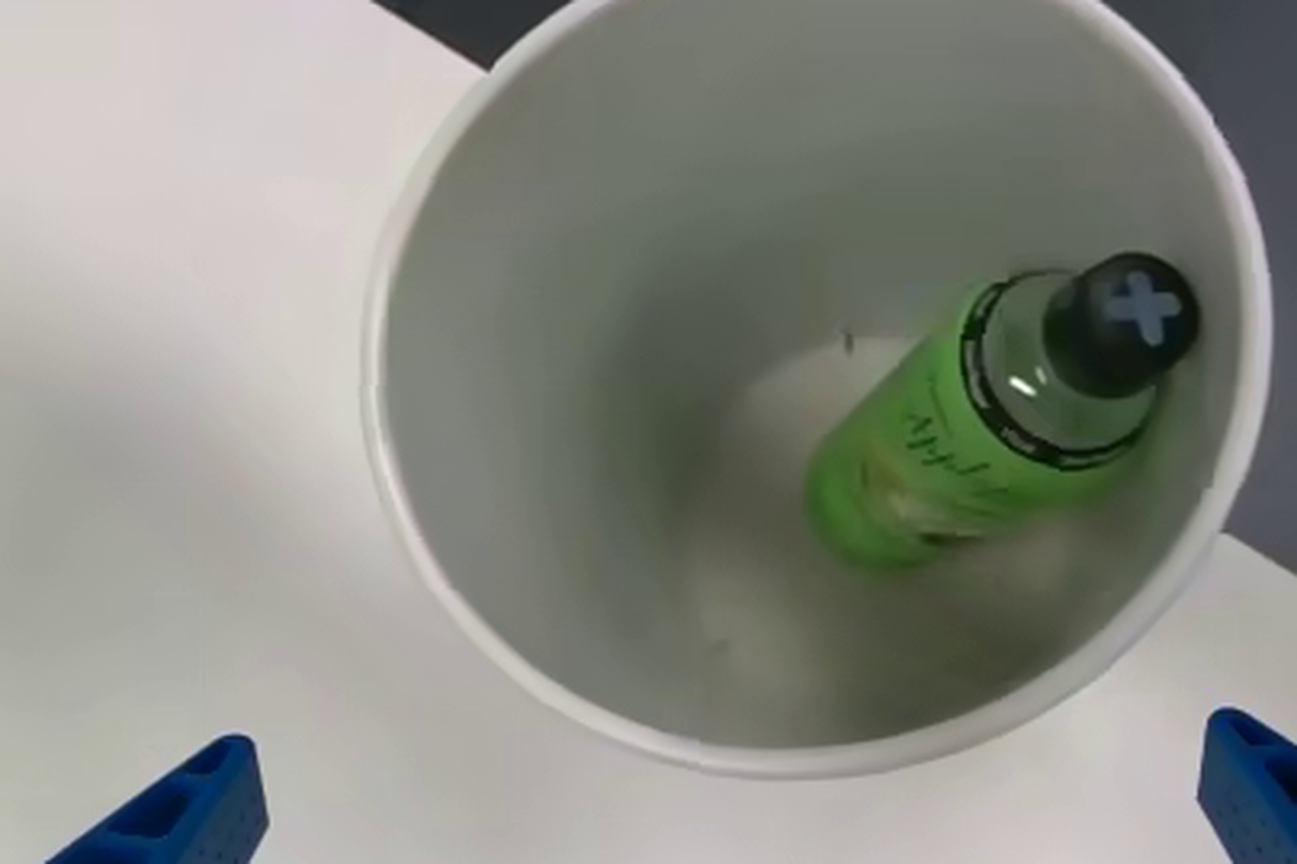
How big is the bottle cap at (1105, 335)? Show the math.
Physical size: about 3.7 cm
Edge pixels: (1054, 370), (1187, 281)
Size in pixels = sqrt((1187 - 1054)^2 + (370 - 281)^2) = 160 px
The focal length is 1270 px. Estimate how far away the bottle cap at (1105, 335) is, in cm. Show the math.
Depth = focal length * physical size / size in pixels = 1270 * 3.7 / 160 = 29.4 cm
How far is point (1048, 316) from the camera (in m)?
0.312
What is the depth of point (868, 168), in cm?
41.0
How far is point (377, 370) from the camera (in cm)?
30.2
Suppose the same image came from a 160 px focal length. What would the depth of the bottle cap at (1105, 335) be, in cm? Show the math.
Depth = focal length * physical size / size in pixels = 160 * 3.7 / 160 = 3.7 cm
